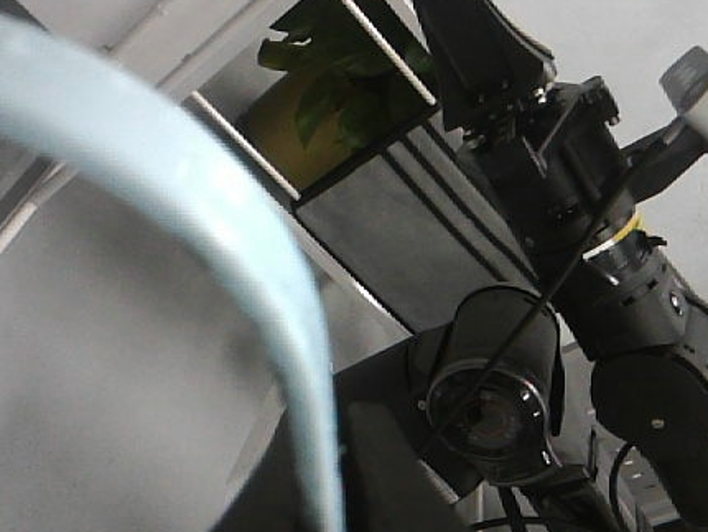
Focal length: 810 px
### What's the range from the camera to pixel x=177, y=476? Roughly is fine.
roughly 1.4m

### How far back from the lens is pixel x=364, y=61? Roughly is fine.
roughly 1.7m

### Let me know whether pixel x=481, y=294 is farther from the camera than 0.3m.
yes

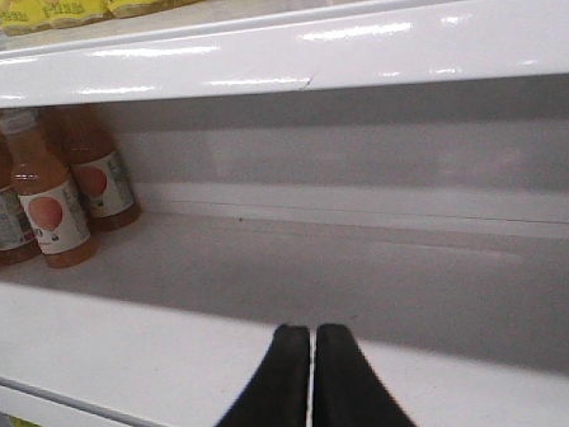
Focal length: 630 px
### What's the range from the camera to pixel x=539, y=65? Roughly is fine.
roughly 0.2m

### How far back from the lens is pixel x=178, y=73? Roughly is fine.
roughly 0.3m

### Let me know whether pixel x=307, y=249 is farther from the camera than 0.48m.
yes

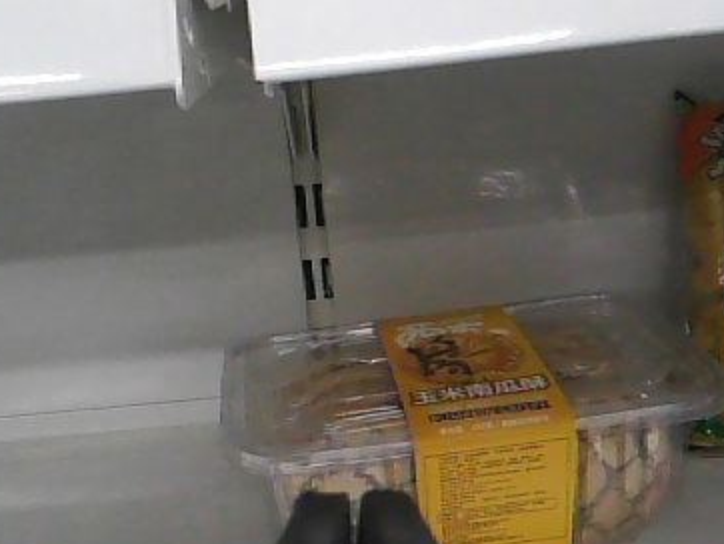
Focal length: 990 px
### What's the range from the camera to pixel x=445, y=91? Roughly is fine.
roughly 0.6m

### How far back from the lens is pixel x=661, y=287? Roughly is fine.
roughly 0.6m

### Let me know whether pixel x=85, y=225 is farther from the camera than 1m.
no

